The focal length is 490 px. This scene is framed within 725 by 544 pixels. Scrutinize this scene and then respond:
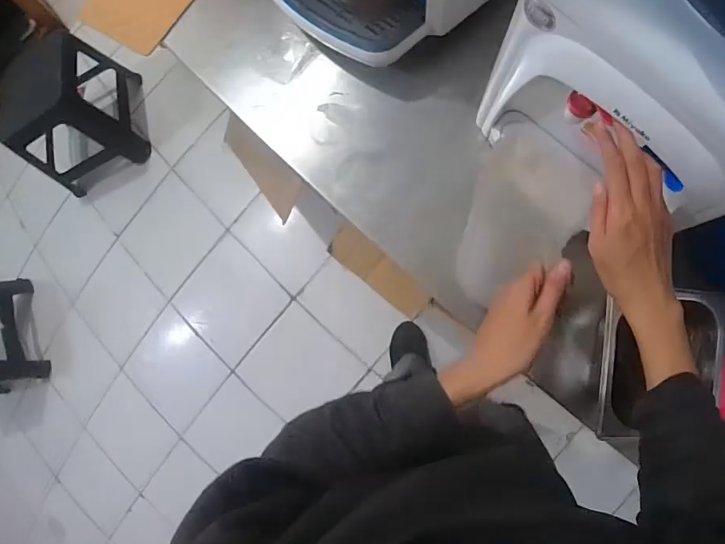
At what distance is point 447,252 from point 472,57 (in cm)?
26.4

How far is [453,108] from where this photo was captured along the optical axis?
0.604 metres

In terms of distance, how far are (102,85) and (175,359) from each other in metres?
0.989

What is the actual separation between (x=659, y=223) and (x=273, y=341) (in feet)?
3.983

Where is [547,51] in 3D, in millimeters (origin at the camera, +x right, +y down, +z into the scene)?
(142, -179, 345)

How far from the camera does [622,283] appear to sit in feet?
1.147

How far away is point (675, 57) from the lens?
0.258 metres

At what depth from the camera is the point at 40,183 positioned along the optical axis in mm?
1545

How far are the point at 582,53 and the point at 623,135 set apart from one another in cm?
7.4

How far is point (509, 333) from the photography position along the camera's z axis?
1.226 ft

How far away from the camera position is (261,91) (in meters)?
0.632

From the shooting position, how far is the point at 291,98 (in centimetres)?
62.8

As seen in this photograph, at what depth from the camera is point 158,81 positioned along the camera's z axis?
4.975 feet

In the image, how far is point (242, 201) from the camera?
1450 mm

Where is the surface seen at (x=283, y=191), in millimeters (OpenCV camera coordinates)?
(-186, -180, 1108)

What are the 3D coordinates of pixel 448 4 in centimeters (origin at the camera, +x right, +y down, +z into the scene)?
(8.4, -30.2, 48.7)
